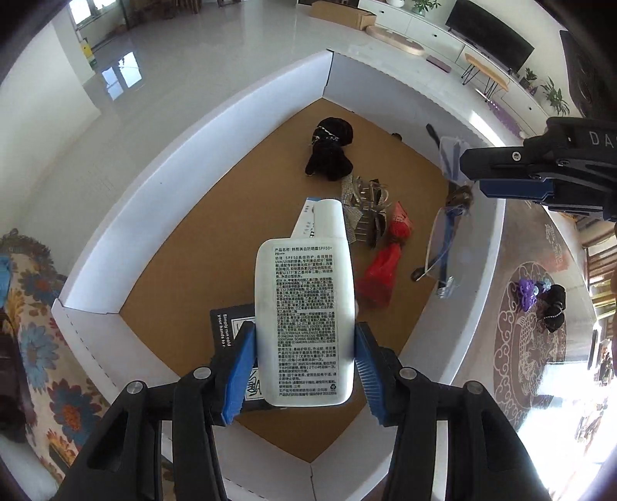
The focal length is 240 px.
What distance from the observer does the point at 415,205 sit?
292 millimetres

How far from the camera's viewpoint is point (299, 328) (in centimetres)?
10.9

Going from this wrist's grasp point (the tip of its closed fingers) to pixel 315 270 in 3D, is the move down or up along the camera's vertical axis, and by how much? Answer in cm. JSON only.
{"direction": "up", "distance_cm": 3.3}

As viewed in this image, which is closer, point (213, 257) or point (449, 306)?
point (449, 306)

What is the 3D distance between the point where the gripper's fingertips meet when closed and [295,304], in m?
0.03

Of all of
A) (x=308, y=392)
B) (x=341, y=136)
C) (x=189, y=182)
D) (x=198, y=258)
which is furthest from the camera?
(x=341, y=136)

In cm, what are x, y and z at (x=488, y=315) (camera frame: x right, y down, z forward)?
(27.6, 7.2, 26.7)

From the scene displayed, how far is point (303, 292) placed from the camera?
0.369 ft

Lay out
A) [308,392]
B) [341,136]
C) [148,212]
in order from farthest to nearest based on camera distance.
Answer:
[341,136], [148,212], [308,392]

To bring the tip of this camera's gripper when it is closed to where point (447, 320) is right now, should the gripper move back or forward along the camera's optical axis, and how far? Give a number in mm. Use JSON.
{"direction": "forward", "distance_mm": 58}

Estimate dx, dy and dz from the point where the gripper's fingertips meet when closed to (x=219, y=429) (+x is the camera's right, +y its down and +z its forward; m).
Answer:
(-0.077, 0.119, 0.047)

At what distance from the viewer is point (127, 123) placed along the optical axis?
0.35 meters

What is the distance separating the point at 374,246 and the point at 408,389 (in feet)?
0.70

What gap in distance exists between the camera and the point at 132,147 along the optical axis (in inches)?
12.36

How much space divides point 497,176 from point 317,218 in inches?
4.52

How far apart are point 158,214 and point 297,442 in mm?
285

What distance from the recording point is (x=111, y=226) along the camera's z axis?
0.15 metres

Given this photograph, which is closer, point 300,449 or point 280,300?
point 280,300

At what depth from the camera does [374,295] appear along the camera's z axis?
235 millimetres

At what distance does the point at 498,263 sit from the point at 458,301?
0.20m

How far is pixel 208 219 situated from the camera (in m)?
0.26

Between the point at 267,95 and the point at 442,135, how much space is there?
0.25 m

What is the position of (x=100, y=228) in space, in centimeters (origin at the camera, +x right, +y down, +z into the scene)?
(-17.8, -3.4, 15.1)

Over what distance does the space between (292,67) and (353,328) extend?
11.91 inches

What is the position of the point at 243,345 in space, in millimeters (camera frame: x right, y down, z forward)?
(-24, 33, 94)

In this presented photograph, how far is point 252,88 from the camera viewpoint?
0.659 ft
